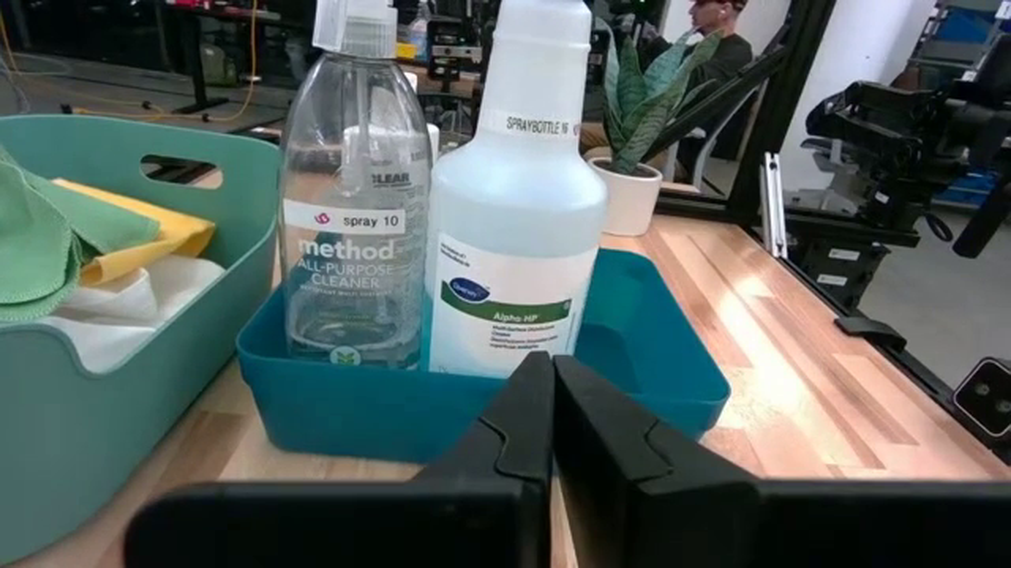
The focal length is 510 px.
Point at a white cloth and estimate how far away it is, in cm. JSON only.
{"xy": [111, 316], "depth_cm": 26.8}
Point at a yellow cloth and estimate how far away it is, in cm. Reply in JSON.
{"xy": [187, 231], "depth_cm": 35.3}
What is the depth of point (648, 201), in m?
0.639
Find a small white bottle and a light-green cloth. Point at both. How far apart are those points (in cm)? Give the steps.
Small white bottle: at (517, 190), depth ≈ 21.5 cm
Light-green cloth: at (65, 227), depth ≈ 22.6 cm
Difference across the image ≈ 20.2 cm
Depth difference = 22.6 - 21.5 = 1.1 cm
Distance = √(difference across the image² + depth difference²) = √(20.2² + 1.1²) = 20.2 cm
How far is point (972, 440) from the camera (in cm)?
36.8
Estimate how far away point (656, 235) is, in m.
0.664
